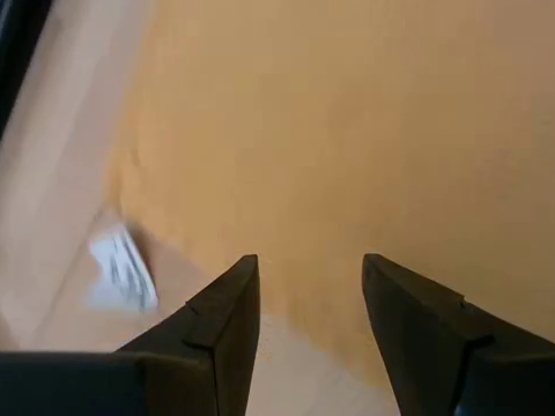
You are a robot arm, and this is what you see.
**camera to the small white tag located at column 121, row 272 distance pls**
Looks like 0.179 m.

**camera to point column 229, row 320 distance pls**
Looks like 0.068 m.

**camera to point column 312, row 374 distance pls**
Looks like 0.130 m.

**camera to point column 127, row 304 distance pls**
Looks like 0.176 m.

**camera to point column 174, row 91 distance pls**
Looks like 0.167 m.

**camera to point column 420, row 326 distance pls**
Looks like 0.072 m.

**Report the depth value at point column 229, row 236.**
Approximately 0.149 m.

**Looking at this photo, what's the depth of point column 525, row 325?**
About 0.101 m from the camera.

